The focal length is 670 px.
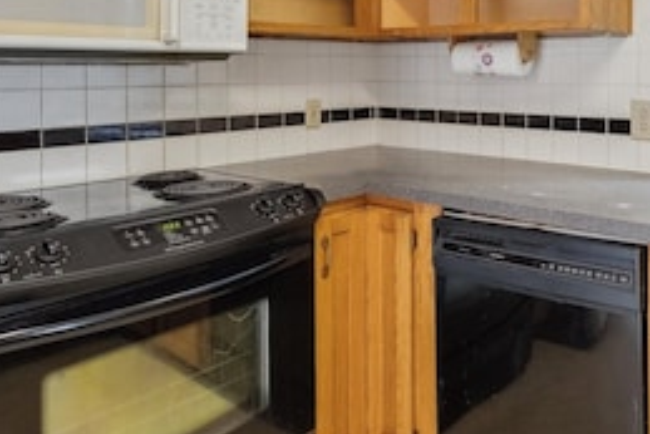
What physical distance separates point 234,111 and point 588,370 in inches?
58.5

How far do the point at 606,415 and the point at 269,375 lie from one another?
0.86 metres

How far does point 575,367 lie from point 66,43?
1.44 m

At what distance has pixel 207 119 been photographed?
2422 mm

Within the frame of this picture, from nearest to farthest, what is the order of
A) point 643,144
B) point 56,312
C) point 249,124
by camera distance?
point 56,312
point 643,144
point 249,124

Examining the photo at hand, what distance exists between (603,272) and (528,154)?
911mm

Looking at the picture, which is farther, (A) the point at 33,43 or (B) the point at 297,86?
(B) the point at 297,86

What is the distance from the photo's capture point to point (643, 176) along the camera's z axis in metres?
1.93

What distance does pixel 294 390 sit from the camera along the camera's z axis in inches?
78.1

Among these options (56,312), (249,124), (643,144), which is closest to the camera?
(56,312)

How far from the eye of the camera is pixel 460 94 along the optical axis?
255 cm

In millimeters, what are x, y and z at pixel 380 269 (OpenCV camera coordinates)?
(184, 153, 2134)

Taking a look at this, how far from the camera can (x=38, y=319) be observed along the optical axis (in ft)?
5.03

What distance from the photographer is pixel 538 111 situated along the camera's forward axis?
2.28 metres

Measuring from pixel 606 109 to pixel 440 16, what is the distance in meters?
0.81

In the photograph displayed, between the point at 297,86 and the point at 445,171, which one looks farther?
the point at 297,86

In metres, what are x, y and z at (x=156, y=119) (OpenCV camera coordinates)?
(-0.50, -0.33, 2.32)

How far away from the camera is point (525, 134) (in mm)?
2335

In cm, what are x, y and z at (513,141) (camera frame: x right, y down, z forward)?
(69, -27, 238)

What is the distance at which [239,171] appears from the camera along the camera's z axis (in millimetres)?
2359

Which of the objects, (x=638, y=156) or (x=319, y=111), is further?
(x=319, y=111)

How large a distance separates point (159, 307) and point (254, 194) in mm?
362

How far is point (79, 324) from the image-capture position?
1.57 m
